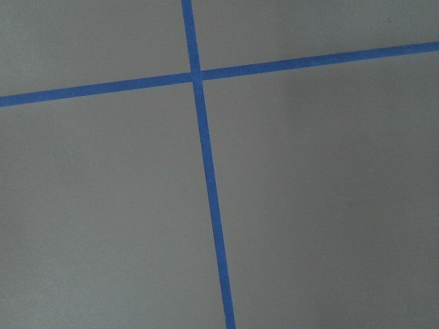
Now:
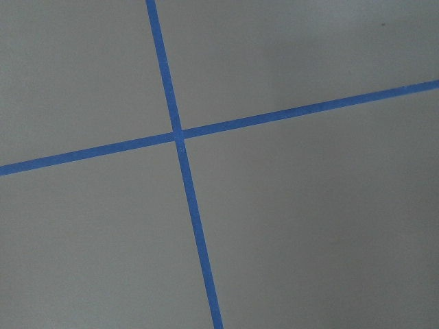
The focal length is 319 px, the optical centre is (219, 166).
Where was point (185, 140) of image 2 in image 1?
[203, 82]
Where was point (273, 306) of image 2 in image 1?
[283, 262]
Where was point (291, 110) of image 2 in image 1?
[320, 58]
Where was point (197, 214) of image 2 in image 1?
[211, 163]
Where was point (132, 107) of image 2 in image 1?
[148, 42]
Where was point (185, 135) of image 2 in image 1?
[204, 76]
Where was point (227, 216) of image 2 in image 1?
[242, 166]
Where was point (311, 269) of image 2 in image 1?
[325, 228]
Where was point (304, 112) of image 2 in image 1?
[334, 60]
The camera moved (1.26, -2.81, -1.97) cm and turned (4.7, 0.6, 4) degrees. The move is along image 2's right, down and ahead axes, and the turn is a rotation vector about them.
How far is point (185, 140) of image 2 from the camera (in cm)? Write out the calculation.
Same point in image 1: (203, 82)
Lens distortion: small
Without the rotation = (203, 82) rotated by (-4.7, -0.6, -4) degrees = (195, 111)
Shift in y = 111 − 140 = -29 px
Pixels from centre = 111 − 166 = -55 px
Depth = (focal length × move down − pixels from centre × move ahead) / shift = (319 × (-2.81) − (-55) × (-1.97)) / (-29) = (-896.39 − 108.35) / (-29) = -1004.74 / (-29) = 34.6 cm
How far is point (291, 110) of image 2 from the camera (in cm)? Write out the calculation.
Same point in image 1: (320, 58)
Lens distortion: small
Without the rotation = (320, 58) rotated by (-4.7, -0.6, -4) degrees = (307, 80)
Shift in y = 80 − 110 = -30 px
Pixels from centre = 80 − 166 = -86 px
Depth = (focal length × move down − pixels from centre × move ahead) / shift = (319 × (-2.81) − (-86) × (-1.97)) / (-30) = (-896.39 − 169.42) / (-30) = -1065.81 / (-30) = 35.5 cm
